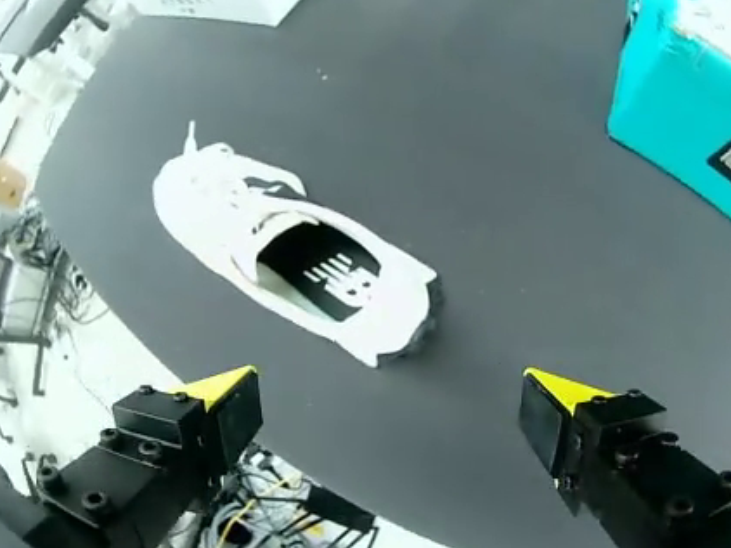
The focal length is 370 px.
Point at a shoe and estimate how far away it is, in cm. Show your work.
Position in the image: (241, 214)
Edges: (259, 302), (324, 207)
Apparent size = sqrt((324 - 259)**2 + (302 - 207)**2) = 115 px
Physical size ~ 7.5 cm
Depth = focal length * physical size / apparent size = 370 * 7.5 / 115 = 24.1 cm
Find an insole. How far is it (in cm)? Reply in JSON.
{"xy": [333, 271], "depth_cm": 27.4}
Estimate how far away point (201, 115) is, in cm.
37.7
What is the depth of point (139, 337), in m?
0.329
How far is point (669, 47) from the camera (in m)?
0.173
